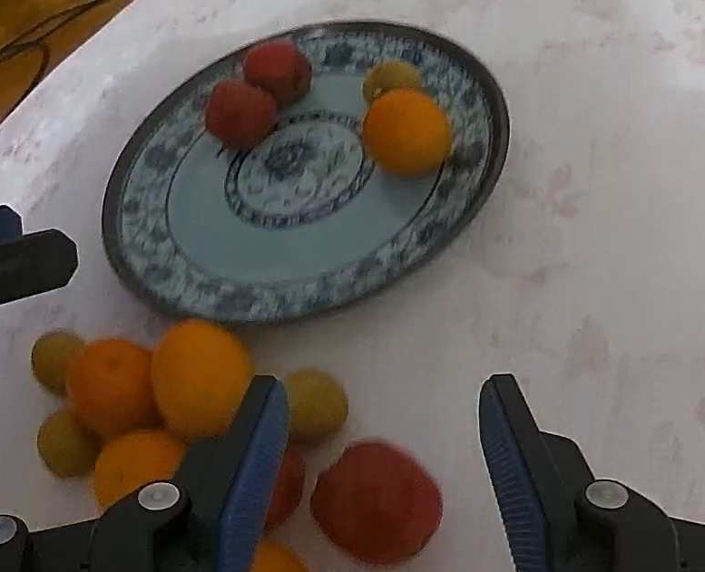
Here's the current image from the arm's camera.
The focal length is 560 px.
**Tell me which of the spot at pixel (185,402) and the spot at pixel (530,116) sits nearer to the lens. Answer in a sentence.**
Between the spot at pixel (185,402) and the spot at pixel (530,116), the one that comes first in depth is the spot at pixel (185,402).

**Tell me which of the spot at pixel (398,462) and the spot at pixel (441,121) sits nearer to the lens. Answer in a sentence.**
Between the spot at pixel (398,462) and the spot at pixel (441,121), the one that comes first in depth is the spot at pixel (398,462).

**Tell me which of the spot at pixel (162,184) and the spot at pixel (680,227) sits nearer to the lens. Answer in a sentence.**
Between the spot at pixel (162,184) and the spot at pixel (680,227), the one that comes first in depth is the spot at pixel (680,227).

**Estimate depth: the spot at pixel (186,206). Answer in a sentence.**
Looking through the camera, the spot at pixel (186,206) is about 24 cm away.

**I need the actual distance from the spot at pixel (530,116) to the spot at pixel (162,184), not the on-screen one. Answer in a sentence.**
The spot at pixel (530,116) and the spot at pixel (162,184) sit about 17 cm from each other.

